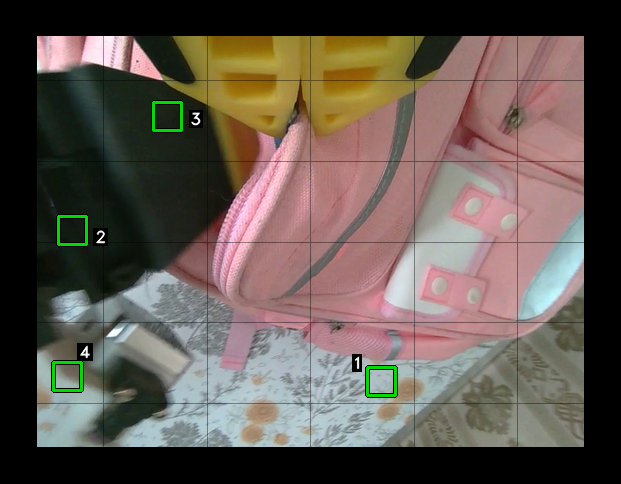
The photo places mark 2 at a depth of 0.090 m.
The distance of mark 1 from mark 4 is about 0.360 m.
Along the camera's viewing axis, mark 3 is 0.098 m out.
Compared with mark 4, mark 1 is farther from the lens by 0.291 m.
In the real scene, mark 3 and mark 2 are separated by 0.042 m, point to point.
